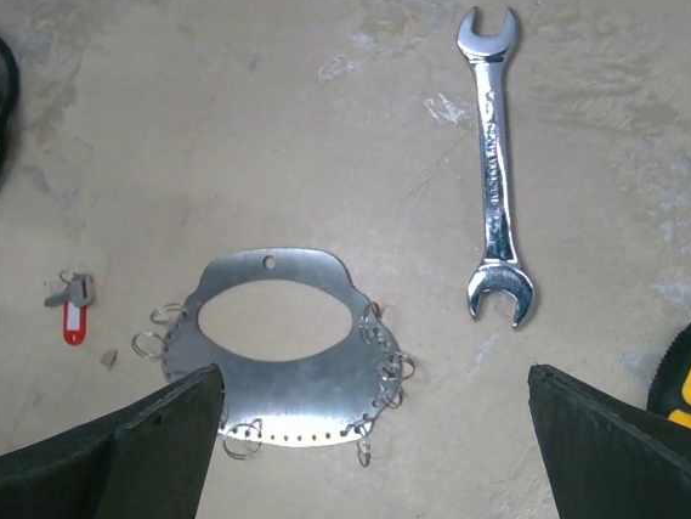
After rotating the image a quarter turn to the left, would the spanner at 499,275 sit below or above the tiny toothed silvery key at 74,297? above
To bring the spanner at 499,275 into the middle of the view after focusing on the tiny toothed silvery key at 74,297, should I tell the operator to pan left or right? right
